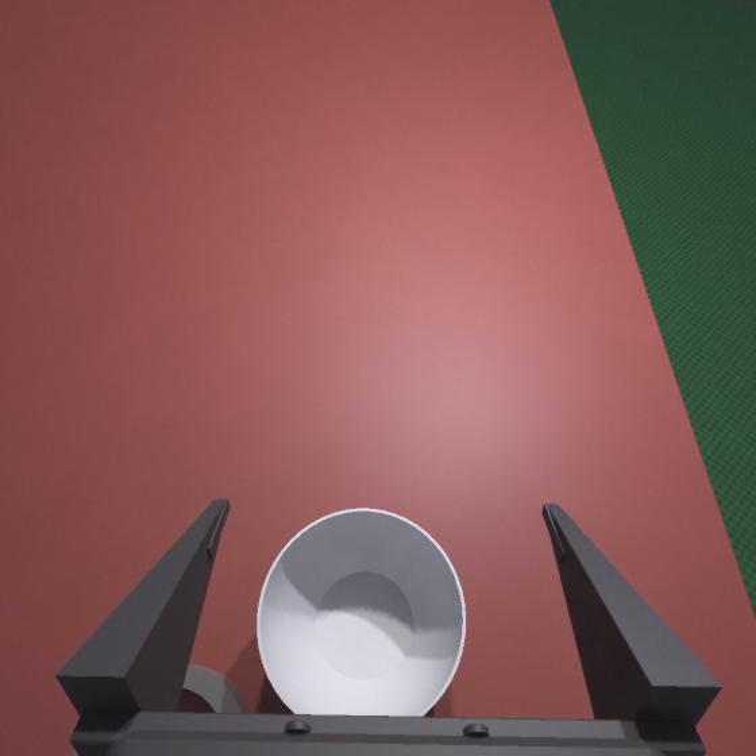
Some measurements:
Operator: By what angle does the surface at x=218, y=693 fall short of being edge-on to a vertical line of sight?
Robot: around 90 degrees
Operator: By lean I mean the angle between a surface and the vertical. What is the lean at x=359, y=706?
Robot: around 31 degrees
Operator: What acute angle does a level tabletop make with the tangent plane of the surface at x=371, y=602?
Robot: around 0 degrees
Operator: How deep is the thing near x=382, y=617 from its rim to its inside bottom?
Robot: around 6.2 cm
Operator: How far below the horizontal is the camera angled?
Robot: around 58 degrees
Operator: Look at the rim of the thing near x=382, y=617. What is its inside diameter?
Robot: around 11.6 cm
